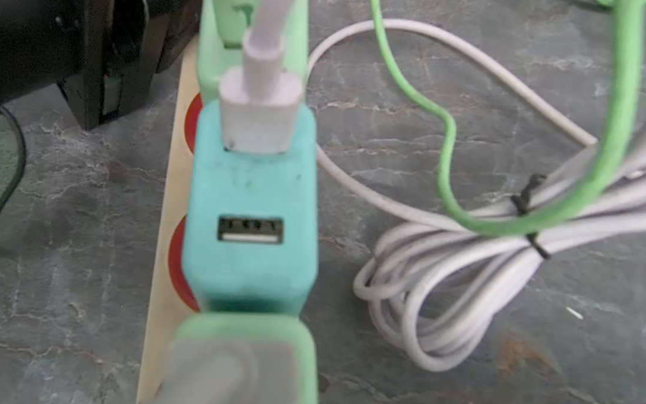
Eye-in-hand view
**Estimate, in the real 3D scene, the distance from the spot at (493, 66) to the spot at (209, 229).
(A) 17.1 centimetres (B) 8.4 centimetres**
(A) 17.1 centimetres

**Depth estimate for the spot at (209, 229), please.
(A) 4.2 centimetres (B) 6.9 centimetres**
(B) 6.9 centimetres

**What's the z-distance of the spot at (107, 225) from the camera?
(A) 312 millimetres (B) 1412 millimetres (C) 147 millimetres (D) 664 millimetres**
(C) 147 millimetres

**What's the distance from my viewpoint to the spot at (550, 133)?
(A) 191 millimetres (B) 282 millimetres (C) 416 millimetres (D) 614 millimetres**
(A) 191 millimetres

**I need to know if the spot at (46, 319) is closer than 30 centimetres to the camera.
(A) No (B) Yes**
(B) Yes

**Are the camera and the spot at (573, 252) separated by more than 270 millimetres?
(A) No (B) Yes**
(A) No

